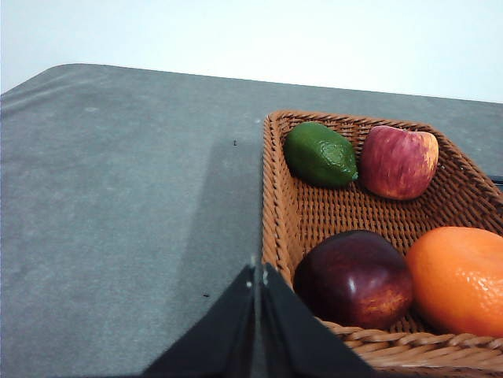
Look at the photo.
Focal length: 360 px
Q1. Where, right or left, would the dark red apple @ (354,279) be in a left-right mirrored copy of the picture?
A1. left

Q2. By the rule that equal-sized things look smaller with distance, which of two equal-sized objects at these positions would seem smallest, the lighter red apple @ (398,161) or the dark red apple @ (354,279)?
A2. the lighter red apple

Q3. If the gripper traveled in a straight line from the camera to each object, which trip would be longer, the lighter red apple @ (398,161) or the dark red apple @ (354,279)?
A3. the lighter red apple

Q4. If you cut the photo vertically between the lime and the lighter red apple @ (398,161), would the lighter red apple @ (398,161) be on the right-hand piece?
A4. yes

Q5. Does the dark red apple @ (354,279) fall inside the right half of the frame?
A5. yes

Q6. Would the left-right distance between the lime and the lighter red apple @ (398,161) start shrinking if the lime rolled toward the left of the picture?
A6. no

